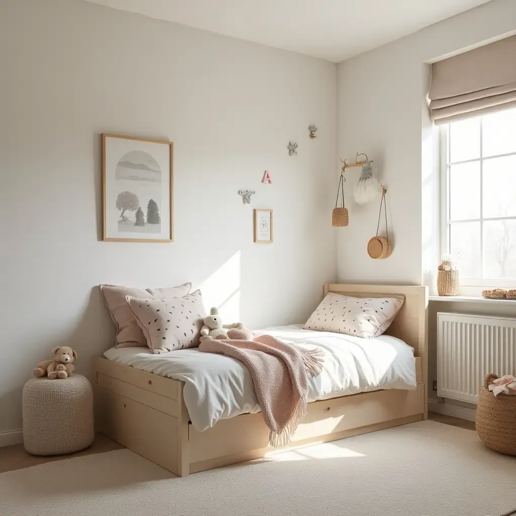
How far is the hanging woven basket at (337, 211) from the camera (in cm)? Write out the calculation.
Endpoints: (341, 171), (341, 227)
Actual size ~ 40.9 cm
Size in pixels = 227 - 171 = 56 px
Focal length ~ 570 px
Depth = focal length * actual size / size in pixels = 570 * 40.9 / 56 = 416.3 cm
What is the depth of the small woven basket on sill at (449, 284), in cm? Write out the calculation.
Endpoints: (447, 270), (447, 296)
Actual size ~ 16.7 cm
Size in pixels = 296 - 270 = 26 px
Depth = focal length * actual size / size in pixels = 570 * 16.7 / 26 = 366.1 cm
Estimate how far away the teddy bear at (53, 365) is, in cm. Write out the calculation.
Endpoints: (33, 369), (74, 369)
Actual size ~ 21.9 cm
Size in pixels = 74 - 33 = 41 px
Depth = focal length * actual size / size in pixels = 570 * 21.9 / 41 = 304.5 cm
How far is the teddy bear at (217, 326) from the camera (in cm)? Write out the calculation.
Endpoints: (202, 326), (243, 326)
Actual size ~ 24.0 cm
Size in pixels = 243 - 202 = 41 px
Depth = focal length * actual size / size in pixels = 570 * 24.0 / 41 = 333.7 cm
